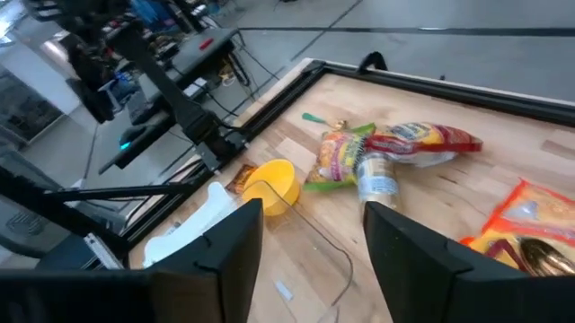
direct distance the surface at (132, 126)–the surface at (503, 173) (meters)	1.26
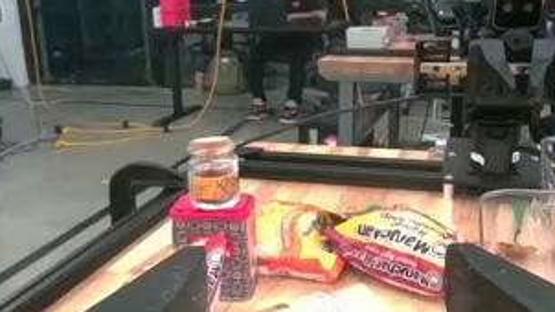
direct distance the surface at (221, 107)–the surface at (473, 292) (meters)	5.19
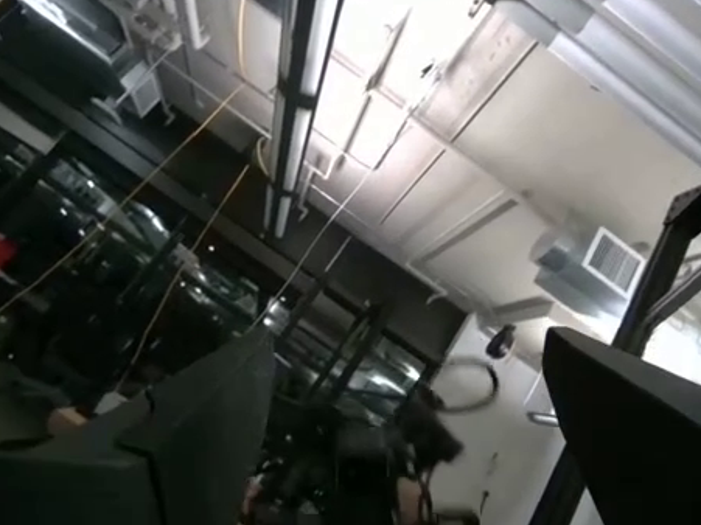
direct distance the surface at (50, 208)–the surface at (251, 376) (meters)	5.19
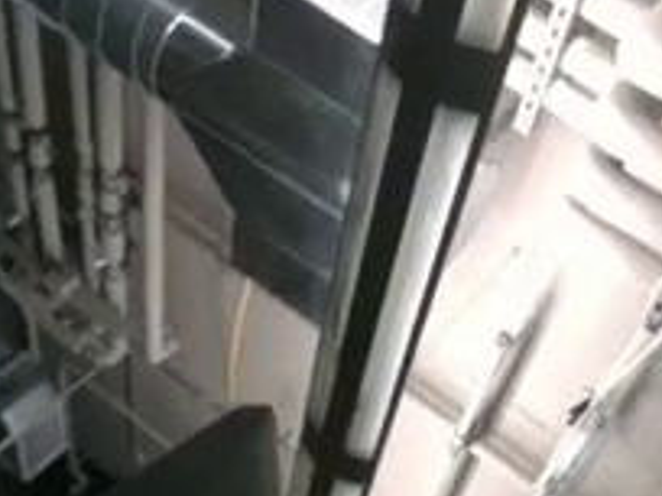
direct distance the surface at (319, 209)–the surface at (105, 371) (meters)	2.52
